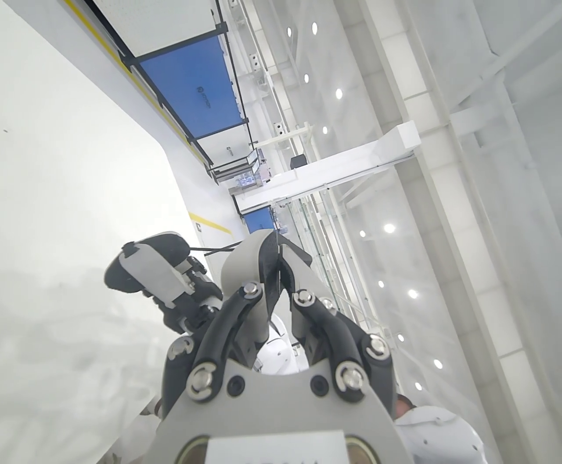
Question: Say the depth of point (438, 138).
Answer: approx. 2.28 meters

Question: is point (242, 80) closer than 9.6 meters to the camera
(yes/no)
Answer: yes

Question: What's the distance to point (265, 69) from the camera position?
Answer: approx. 4.21 meters

Question: Distance from point (423, 277) to point (265, 69)?
Answer: approx. 5.12 meters

Question: Give the depth of point (177, 105) relative to the camera.
Answer: approx. 2.21 meters

Question: Who is nearer to the camera, point (353, 241) or point (423, 277)?
Answer: point (423, 277)

